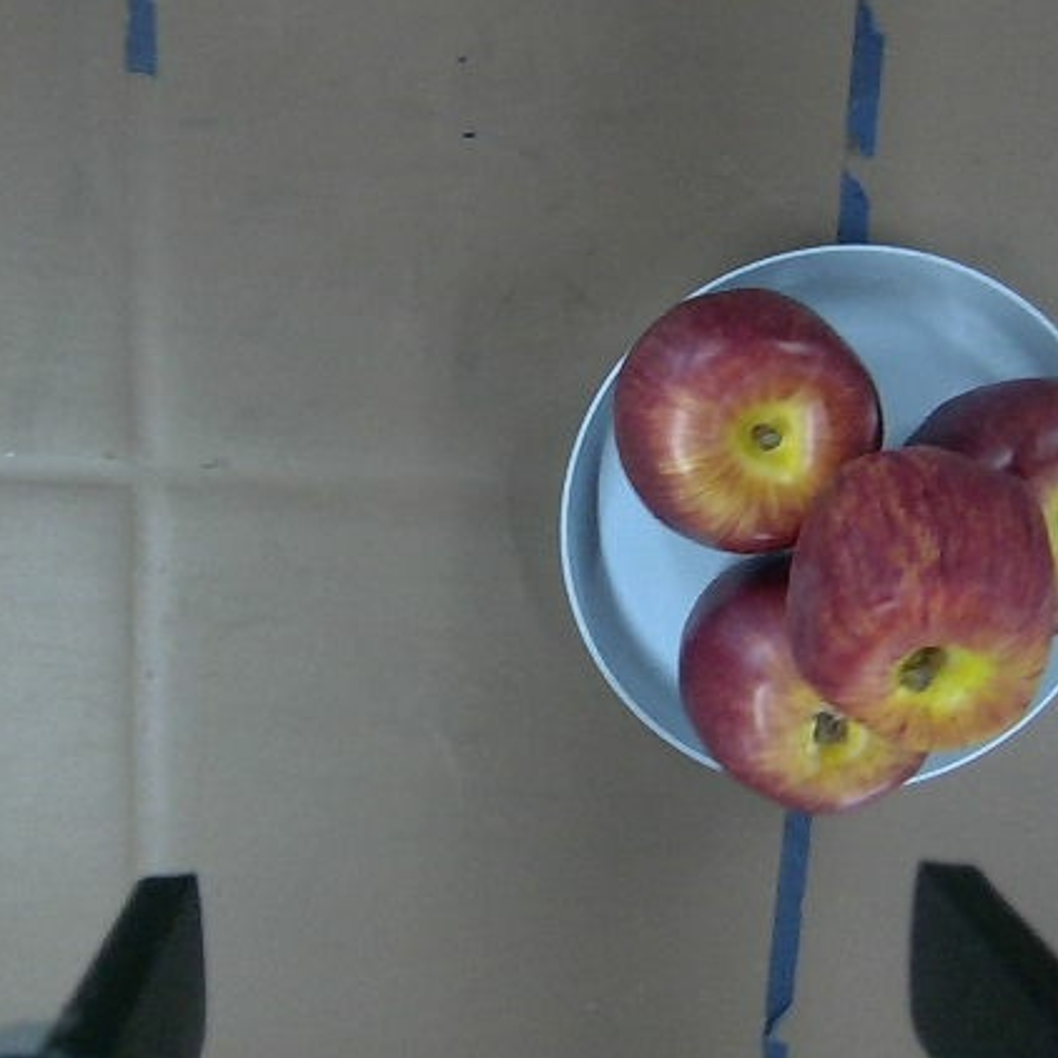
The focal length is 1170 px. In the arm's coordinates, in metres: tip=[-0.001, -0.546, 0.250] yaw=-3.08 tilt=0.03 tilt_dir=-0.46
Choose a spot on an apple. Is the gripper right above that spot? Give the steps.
Apple: pixel (745, 399)
Spot straight below the gripper: (522, 578)
Gap right in the picture ≈ 0.061 m
Gap up in the picture ≈ 0.062 m
Picture right, in the arm's axes = (cos(yaw), sin(yaw)) = (cos(-3.08), sin(-3.08)) = (-0.998, -0.062)
Picture up, in the arm's axes = (-sin(yaw), cos(yaw)) = (0.062, -0.998)
Move = gap right · picture right + gap up · picture up = 0.061 · (-0.998, -0.062) + 0.062 · (0.062, -0.998) = (-0.057, -0.066) m
New position = tip + move = (-0.001, -0.546) + (-0.057, -0.066) = (-0.058, -0.612) m
Distance to move = √((-0.057)² + (-0.066)²) = 0.087 m
Lined up (within 0.02 m)? 0.087 ≥ 0.02, so no
